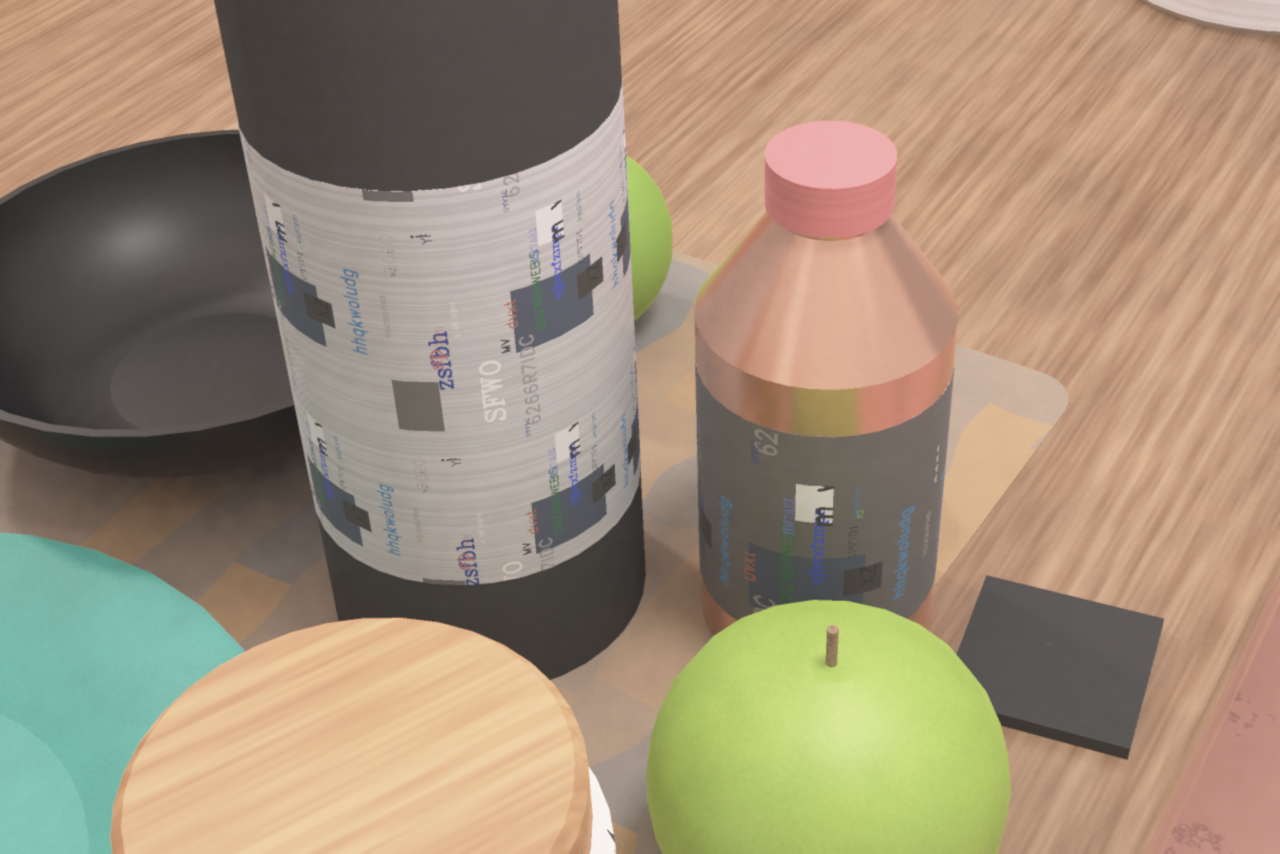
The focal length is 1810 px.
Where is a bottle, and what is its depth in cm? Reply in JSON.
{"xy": [823, 391], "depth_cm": 41.6}
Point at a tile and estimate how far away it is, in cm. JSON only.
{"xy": [1061, 664], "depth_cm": 47.5}
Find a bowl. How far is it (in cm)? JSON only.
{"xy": [142, 315], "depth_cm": 61.2}
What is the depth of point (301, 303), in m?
0.41
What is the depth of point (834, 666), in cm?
38.1
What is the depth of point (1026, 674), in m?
0.47
